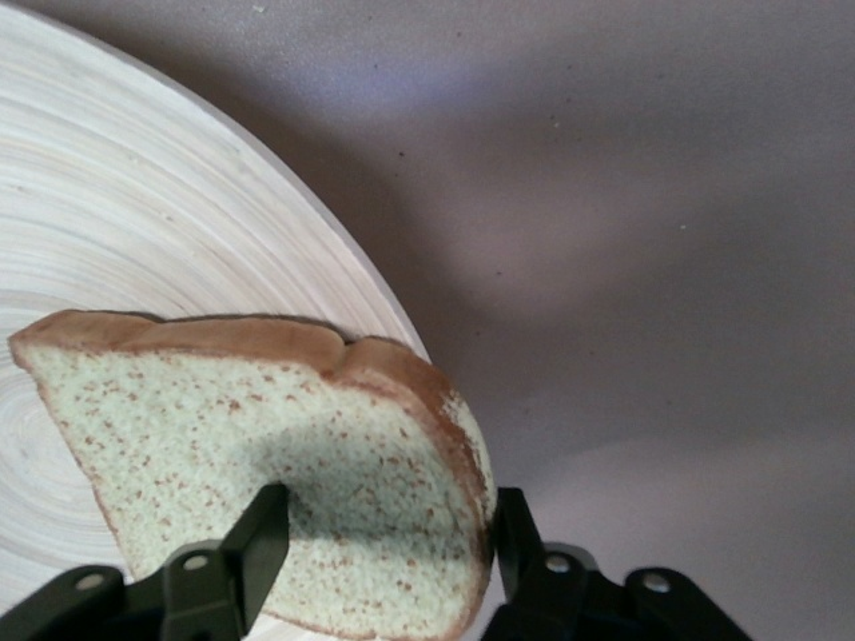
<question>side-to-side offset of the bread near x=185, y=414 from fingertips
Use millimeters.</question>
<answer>Left by 57mm.</answer>
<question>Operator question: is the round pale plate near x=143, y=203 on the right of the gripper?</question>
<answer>No.</answer>
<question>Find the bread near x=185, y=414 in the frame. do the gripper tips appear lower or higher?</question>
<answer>Lower.</answer>
